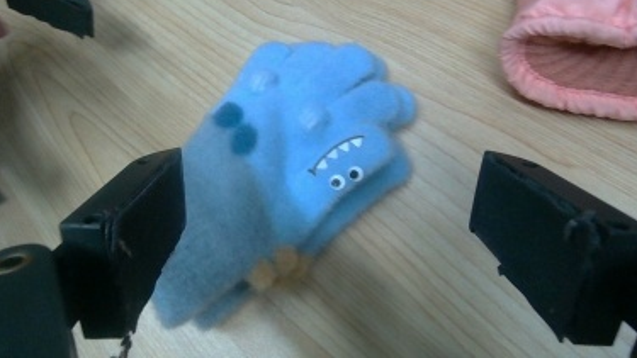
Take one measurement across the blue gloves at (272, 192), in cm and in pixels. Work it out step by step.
Physical span ≈ 7.2 cm
Edges: (209, 116), (320, 249)
Span in pixels = √((320 − 209)² + (249 − 116)²) = 173 px
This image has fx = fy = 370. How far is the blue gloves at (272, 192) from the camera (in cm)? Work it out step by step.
Distance from the camera = focal length × physical span / span in pixels = 370 × 7.2 / 173 = 15.4 cm
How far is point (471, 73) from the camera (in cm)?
17.2
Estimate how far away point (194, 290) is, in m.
0.13
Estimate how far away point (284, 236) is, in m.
0.14
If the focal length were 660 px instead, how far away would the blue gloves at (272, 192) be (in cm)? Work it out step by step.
Distance from the camera = focal length × physical span / span in pixels = 660 × 7.2 / 173 = 27.5 cm
